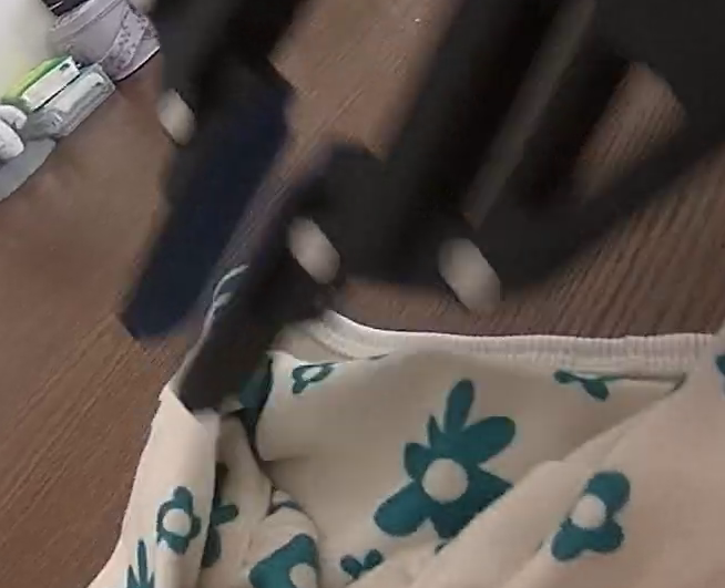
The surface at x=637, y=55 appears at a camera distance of 90 mm.
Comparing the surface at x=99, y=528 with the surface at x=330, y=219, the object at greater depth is the surface at x=99, y=528.
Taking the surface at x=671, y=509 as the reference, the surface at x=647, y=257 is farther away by 71 mm.
